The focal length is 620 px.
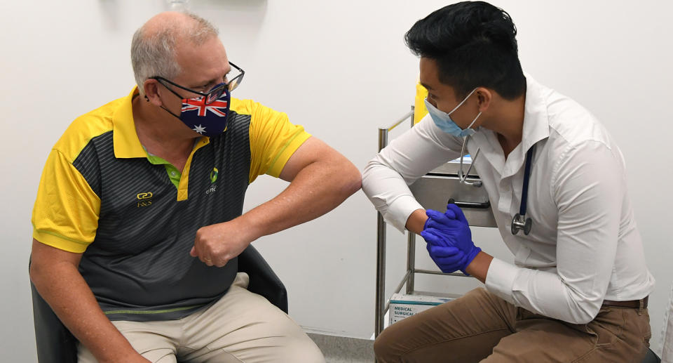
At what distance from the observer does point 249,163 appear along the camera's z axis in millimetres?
1608

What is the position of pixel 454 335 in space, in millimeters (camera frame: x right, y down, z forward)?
(298, 388, 1556)

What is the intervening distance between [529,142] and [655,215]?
107cm

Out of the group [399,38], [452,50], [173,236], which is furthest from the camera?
[399,38]

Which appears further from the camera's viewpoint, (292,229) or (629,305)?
(292,229)

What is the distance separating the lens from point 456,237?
4.50 ft

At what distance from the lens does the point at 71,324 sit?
1.35m

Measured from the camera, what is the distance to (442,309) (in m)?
1.59

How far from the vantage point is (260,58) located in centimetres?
235

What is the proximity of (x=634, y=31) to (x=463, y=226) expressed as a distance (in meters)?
1.07

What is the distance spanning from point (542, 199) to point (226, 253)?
27.3 inches

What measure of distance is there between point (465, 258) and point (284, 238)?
1251mm

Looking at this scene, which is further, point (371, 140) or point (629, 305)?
point (371, 140)

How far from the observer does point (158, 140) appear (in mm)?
1502

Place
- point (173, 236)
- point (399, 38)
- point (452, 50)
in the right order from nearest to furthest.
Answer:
point (452, 50), point (173, 236), point (399, 38)

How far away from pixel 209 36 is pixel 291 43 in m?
0.90

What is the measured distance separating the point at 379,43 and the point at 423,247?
0.77 meters

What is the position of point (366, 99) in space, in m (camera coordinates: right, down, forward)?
(0.11, -0.30, 2.28)

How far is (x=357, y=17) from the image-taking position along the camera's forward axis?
2.22 m

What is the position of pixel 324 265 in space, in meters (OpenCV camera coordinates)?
(-0.05, 0.34, 2.51)

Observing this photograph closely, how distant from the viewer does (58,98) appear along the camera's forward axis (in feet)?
8.25

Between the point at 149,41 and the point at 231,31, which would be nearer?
the point at 149,41

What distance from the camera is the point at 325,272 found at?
251cm
